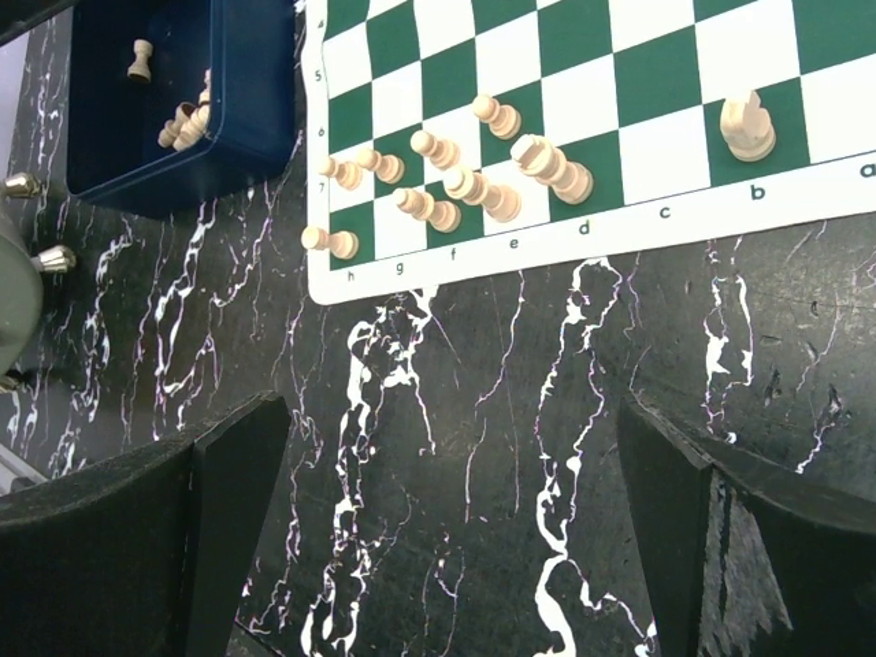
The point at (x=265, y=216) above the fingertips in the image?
Yes.

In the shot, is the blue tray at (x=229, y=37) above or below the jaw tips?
In the shot, the blue tray at (x=229, y=37) is above the jaw tips.

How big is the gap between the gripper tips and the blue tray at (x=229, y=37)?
Close to 31.8 centimetres.

